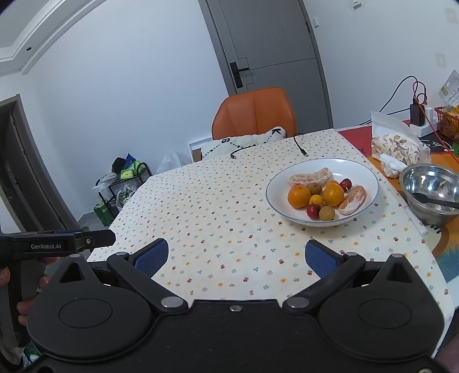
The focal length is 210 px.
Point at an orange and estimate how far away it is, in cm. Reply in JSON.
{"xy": [298, 196], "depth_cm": 35.9}
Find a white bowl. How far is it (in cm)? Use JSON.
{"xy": [343, 169], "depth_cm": 40.0}
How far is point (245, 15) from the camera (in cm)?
139.7
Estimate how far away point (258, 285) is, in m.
0.268
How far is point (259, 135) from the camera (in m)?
1.056
